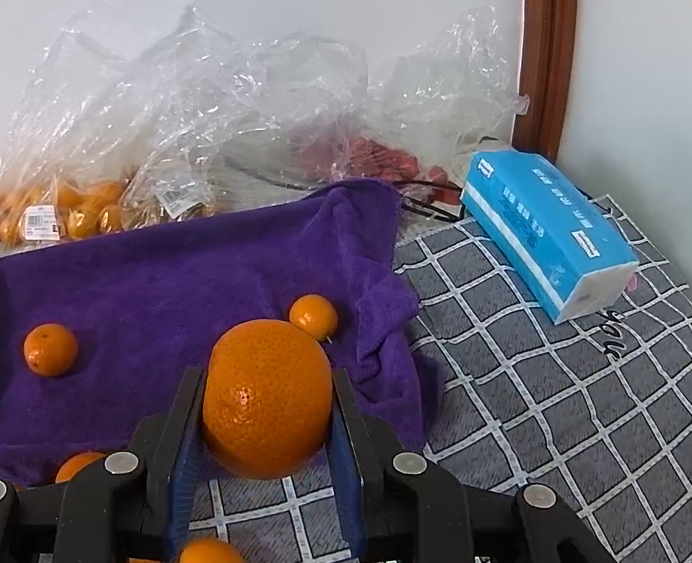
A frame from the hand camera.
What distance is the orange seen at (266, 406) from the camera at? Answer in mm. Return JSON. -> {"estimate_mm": 94}
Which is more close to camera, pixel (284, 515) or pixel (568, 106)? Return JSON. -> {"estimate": "pixel (284, 515)"}
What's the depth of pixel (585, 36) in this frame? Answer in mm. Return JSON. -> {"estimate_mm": 445}
